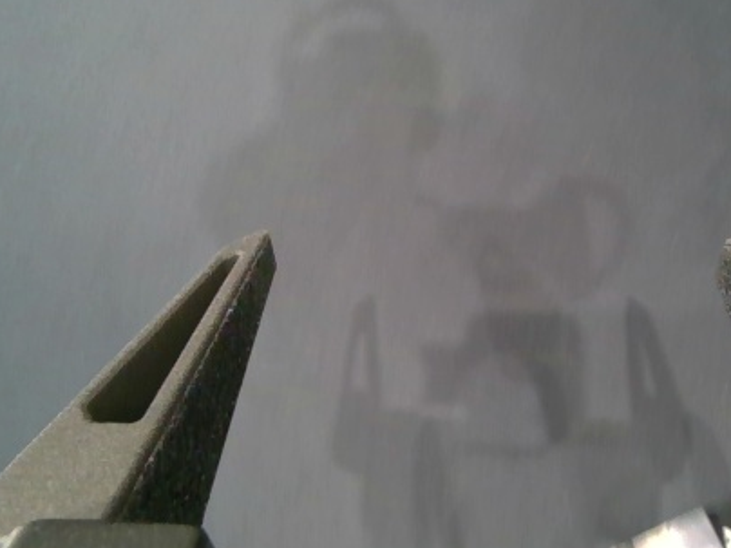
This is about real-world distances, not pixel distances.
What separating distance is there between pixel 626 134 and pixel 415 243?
9.3 cm

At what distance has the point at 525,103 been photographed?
0.225 m

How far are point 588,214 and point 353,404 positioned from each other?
0.118 m

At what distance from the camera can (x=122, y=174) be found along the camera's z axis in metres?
0.255

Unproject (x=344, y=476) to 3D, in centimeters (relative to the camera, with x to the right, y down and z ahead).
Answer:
(-0.7, 7.9, 23.1)

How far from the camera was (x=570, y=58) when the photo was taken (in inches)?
8.76

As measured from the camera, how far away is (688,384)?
0.682 feet

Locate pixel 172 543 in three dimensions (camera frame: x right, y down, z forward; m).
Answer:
(-0.020, 0.028, 0.064)

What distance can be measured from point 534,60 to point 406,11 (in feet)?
0.183

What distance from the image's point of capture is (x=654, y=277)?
0.212 meters

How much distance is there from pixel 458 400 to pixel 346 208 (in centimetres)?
8.7

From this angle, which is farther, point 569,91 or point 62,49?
point 62,49

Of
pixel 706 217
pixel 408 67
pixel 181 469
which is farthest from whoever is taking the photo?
pixel 408 67

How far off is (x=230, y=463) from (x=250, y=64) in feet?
0.528

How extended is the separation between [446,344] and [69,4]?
213 millimetres

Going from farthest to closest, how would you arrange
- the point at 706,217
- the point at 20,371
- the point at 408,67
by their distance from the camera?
the point at 20,371 → the point at 408,67 → the point at 706,217

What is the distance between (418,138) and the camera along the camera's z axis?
0.233 m

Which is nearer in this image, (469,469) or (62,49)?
(469,469)

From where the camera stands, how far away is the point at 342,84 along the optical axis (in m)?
0.240

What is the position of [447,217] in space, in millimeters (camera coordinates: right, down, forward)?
(33, -22, 229)

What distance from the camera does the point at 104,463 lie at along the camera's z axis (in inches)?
2.98

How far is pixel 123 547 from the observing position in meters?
0.064

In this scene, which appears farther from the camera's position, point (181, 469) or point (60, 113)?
point (60, 113)
